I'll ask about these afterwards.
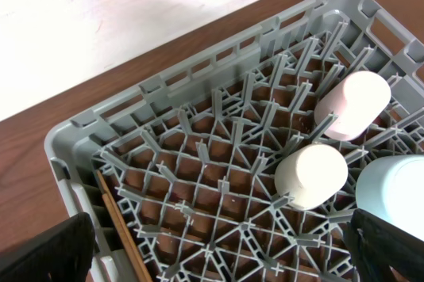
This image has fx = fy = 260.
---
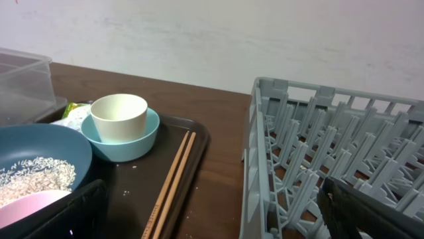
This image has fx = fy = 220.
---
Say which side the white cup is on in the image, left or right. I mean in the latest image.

Left

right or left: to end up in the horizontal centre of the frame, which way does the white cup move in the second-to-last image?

Left

